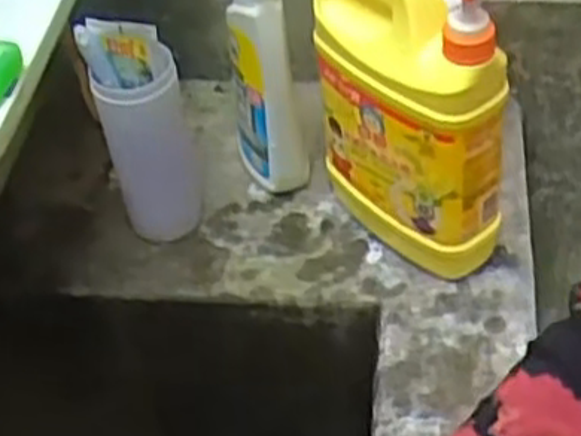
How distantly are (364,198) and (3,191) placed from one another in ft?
0.962

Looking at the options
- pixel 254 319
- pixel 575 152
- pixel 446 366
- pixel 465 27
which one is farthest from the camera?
pixel 575 152

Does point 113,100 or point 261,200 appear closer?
point 113,100

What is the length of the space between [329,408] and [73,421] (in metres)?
0.229

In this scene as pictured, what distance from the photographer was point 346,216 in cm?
80.6

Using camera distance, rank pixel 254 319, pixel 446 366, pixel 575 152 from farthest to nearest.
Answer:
1. pixel 575 152
2. pixel 254 319
3. pixel 446 366

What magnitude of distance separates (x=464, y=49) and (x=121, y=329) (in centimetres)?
35.0

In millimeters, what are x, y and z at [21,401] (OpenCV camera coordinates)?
(-227, 154, 877)

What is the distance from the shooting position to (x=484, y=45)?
61.4cm

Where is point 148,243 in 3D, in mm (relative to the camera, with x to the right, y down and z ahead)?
(-111, 20, 806)

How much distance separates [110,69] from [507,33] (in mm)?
345

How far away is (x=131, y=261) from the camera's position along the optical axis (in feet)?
2.594

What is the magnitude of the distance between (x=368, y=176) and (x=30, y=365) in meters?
0.325

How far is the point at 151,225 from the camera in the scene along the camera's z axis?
80.9 centimetres

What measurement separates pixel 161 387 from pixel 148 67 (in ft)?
0.899

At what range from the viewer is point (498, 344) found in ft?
2.304

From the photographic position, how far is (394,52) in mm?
632

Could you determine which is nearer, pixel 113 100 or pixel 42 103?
pixel 113 100

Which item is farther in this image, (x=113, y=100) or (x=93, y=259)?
(x=93, y=259)

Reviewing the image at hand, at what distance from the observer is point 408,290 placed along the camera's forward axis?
750 mm

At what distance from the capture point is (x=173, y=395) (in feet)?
2.787

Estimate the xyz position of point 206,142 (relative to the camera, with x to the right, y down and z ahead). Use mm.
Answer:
(-72, -65, 876)

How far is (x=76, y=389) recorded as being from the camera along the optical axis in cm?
86.0
